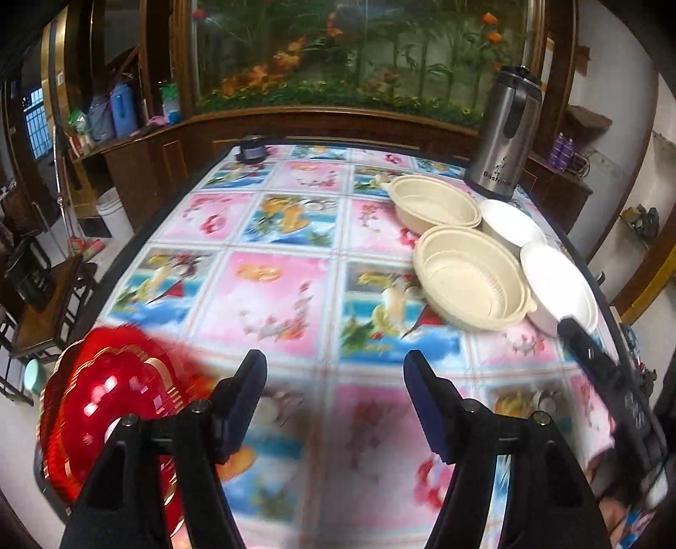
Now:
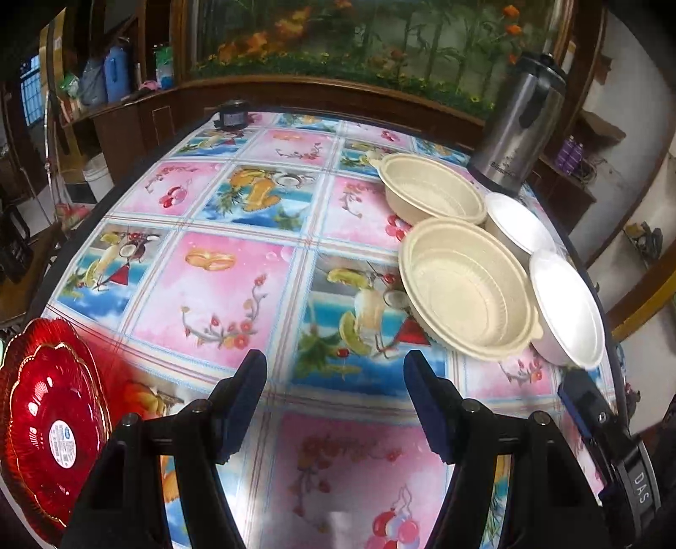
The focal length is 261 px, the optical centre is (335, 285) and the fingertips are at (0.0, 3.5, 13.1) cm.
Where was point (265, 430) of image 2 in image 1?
[321, 400]
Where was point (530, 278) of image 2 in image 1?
[522, 265]
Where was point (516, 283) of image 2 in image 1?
[511, 271]
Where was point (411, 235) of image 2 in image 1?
[420, 242]
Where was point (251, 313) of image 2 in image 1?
[300, 312]
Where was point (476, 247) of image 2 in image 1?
[474, 246]
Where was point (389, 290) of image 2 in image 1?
[408, 287]
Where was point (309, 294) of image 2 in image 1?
[346, 294]
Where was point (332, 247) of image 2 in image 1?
[359, 257]
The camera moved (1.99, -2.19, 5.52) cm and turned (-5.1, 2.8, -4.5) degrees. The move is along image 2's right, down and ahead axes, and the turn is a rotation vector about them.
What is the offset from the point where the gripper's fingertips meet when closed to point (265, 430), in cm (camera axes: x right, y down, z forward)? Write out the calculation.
Match in image 1: (321, 400)
Lens distortion: too large to triangulate
Estimated depth ~ 14.9 cm
Right of the camera ~ -4.6 cm
Down from the camera ~ 9.6 cm
Offset = (right, down, depth) - fingertips = (-4.6, 9.6, 14.9) - (0.0, 3.5, 13.1) = (-4.6, 6.1, 1.8) cm
Between the fingers? no
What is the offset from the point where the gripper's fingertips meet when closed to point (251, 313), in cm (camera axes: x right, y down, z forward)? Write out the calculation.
Match in image 1: (300, 312)
Lens distortion: too large to triangulate
Estimated depth ~ 20.0 cm
Right of the camera ~ -6.7 cm
Down from the camera ~ 2.2 cm
Offset = (right, down, depth) - fingertips = (-6.7, 2.2, 20.0) - (0.0, 3.5, 13.1) = (-6.7, -1.3, 6.9) cm
Between the fingers? no
